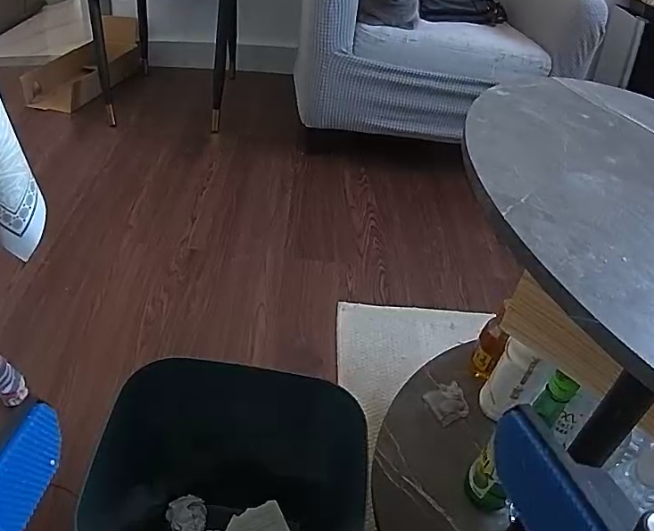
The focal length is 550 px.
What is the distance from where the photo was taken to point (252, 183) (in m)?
1.241

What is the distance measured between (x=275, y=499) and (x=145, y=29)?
59.24 inches

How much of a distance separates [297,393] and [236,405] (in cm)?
6.7

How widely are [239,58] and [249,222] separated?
0.872 m

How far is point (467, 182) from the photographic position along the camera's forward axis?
134.8 centimetres

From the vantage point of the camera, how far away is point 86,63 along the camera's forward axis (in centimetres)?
165.3

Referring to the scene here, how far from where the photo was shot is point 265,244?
1078 mm

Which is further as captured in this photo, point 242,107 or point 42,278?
point 242,107

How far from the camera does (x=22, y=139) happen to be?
1.308 m

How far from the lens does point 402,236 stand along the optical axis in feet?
3.758

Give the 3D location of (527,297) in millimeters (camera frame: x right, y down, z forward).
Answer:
(169, 27, 439)

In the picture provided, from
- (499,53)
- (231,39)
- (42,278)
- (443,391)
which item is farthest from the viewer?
(231,39)

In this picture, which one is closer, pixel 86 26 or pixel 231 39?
pixel 231 39

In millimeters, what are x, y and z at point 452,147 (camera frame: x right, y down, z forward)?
(357, -327, 1489)

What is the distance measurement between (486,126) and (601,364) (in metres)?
0.211

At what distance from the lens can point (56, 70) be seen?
1537 mm

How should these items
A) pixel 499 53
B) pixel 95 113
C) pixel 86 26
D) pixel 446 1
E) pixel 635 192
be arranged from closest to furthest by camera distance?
pixel 635 192, pixel 499 53, pixel 446 1, pixel 95 113, pixel 86 26

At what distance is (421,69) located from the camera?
1.138m

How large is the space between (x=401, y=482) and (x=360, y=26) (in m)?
0.916

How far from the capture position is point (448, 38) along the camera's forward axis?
1117 mm

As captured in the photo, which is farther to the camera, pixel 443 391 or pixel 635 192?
pixel 443 391

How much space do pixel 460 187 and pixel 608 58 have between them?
32.85 inches

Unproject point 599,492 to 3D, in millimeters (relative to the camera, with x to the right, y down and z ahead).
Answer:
(48, 39, 81)
